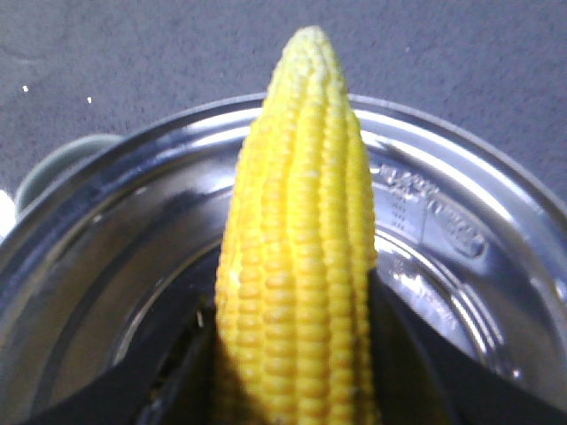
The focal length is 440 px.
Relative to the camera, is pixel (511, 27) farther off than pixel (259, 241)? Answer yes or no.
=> yes
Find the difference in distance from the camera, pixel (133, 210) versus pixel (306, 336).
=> 12.7cm
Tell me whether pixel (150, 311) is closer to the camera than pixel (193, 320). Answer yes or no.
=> no
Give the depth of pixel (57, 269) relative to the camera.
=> 19.8cm
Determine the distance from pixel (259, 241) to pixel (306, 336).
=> 2.4cm
